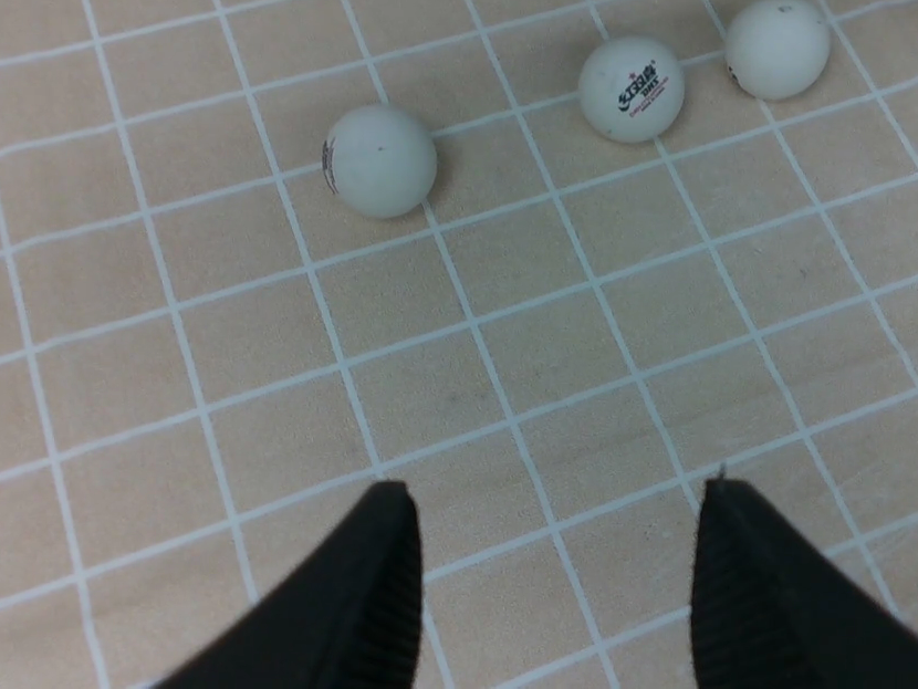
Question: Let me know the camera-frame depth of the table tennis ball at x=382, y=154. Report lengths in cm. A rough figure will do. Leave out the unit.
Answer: 34

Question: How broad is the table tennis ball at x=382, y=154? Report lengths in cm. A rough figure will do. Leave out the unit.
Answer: 4

